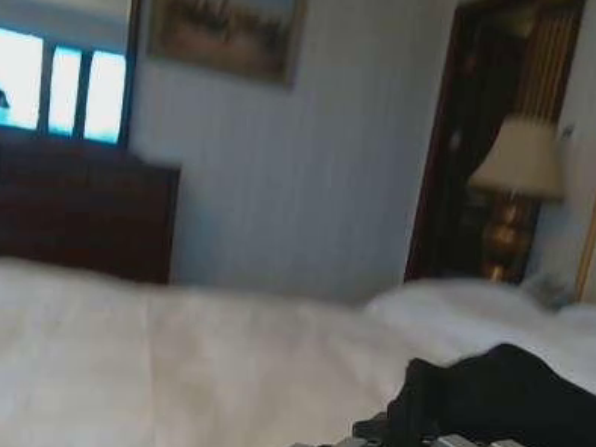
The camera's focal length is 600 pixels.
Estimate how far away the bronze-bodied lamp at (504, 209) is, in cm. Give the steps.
Real size: about 63.3 cm
Endpoints: (482, 257), (546, 123)
Size in the image = sqrt((546 - 482)^2 + (257 - 123)^2) = 148 px
Distance = focal length * real size / size in the image = 600 * 63.3 / 148 = 256.6 cm
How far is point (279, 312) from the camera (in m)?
1.430
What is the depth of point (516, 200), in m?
2.650
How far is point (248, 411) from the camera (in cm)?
85.8
